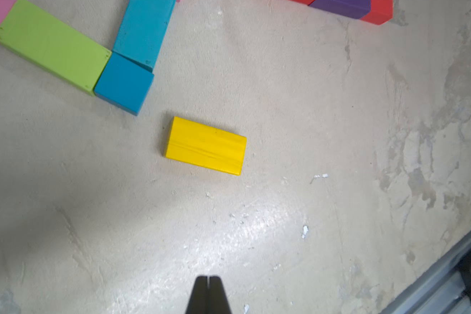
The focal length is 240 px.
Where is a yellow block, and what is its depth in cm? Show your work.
Pixel: (205, 144)
Edges: (168, 136), (244, 155)
Span in the image = √((244 − 168)² + (155 − 136)²) = 78 px
Real span ≈ 5.8 cm
Distance from the camera = focal length × real span / span in the image = 240 × 5.8 / 78 = 17.8 cm
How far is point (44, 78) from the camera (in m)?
0.159
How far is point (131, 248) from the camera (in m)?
0.171
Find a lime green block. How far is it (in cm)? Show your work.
Pixel: (53, 44)
Edges: (41, 67), (67, 25)
Span in the image = √((67 − 41)² + (67 − 25)²) = 49 px
Real span ≈ 3.0 cm
Distance from the camera = focal length × real span / span in the image = 240 × 3.0 / 49 = 14.7 cm
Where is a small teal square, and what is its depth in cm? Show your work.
Pixel: (123, 83)
Edges: (114, 104), (134, 64)
Span in the image = √((134 − 114)² + (104 − 64)²) = 45 px
Real span ≈ 2.9 cm
Distance from the camera = focal length × real span / span in the image = 240 × 2.9 / 45 = 15.5 cm
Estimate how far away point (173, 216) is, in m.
0.180
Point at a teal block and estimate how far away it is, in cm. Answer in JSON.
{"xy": [146, 17], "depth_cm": 16.8}
